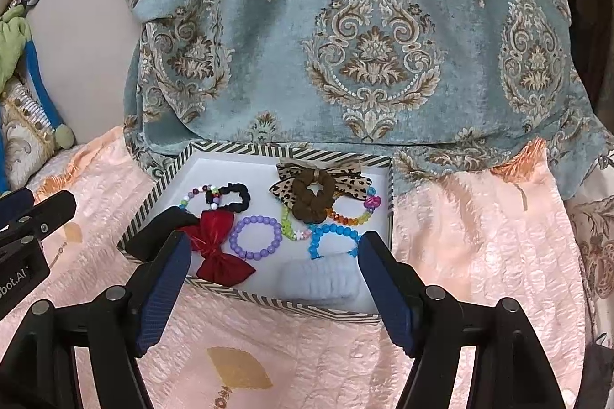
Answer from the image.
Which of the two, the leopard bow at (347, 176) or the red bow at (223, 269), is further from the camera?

The leopard bow.

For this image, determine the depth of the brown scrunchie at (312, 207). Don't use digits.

Thirty-four centimetres.

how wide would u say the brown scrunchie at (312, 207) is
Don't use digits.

Five centimetres.

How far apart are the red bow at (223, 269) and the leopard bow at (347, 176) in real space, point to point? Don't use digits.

Twenty centimetres.

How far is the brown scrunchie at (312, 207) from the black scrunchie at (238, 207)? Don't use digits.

Ten centimetres.

